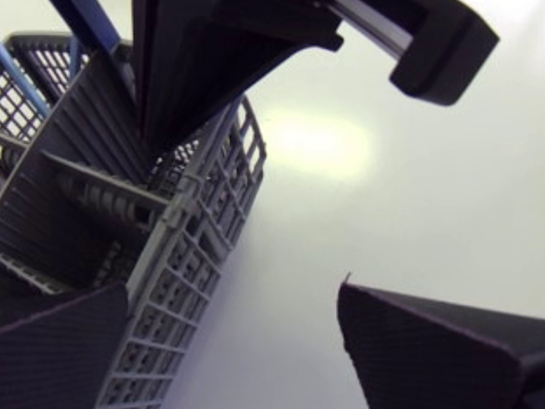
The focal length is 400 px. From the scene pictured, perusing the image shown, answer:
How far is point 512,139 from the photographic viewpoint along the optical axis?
0.903 feet

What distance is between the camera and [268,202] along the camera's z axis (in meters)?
0.26

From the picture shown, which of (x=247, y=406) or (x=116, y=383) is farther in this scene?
(x=247, y=406)

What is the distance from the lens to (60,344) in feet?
0.21

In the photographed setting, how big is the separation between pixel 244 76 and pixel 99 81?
93 millimetres

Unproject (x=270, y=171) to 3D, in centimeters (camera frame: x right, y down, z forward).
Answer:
(-0.1, -2.3, 27.0)

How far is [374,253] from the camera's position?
0.25 metres

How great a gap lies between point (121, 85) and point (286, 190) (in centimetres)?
12.7

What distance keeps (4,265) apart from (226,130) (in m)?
0.11

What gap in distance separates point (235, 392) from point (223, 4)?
205 millimetres

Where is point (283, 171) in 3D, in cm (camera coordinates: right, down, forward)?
(0.7, -2.3, 27.0)

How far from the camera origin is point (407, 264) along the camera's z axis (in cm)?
24.2

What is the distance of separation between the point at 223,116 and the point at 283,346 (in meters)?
0.14

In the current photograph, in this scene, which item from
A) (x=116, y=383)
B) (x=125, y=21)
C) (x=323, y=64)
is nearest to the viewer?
(x=116, y=383)

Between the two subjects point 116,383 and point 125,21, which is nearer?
point 116,383

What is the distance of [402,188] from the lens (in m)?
0.26

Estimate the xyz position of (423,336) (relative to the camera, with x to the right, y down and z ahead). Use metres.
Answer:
(0.029, 0.025, 0.068)

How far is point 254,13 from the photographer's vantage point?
9.0cm

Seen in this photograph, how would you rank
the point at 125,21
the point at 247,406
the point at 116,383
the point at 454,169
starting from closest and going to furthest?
1. the point at 116,383
2. the point at 247,406
3. the point at 454,169
4. the point at 125,21

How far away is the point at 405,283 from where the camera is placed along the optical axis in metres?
0.24

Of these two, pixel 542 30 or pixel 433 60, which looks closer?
pixel 433 60

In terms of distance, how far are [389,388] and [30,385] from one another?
0.07m

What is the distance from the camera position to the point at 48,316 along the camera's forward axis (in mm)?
59
